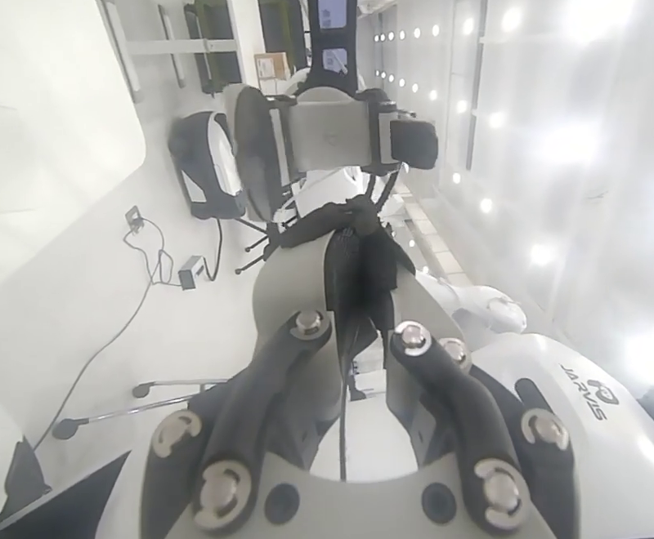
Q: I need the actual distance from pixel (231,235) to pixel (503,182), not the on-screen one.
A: 4269 mm
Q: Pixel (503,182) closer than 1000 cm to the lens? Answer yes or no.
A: yes
